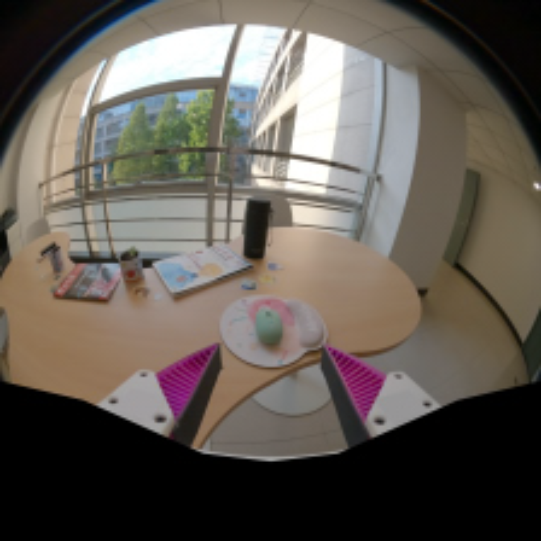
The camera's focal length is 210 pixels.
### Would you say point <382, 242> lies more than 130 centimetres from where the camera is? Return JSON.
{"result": true}

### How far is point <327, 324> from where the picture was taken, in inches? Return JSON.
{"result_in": 20.1}

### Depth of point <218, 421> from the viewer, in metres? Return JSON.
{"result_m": 0.277}

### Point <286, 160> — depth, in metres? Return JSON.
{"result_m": 1.698}

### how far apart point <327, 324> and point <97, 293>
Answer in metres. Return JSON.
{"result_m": 0.659}

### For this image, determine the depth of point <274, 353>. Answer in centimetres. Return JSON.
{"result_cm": 41.5}

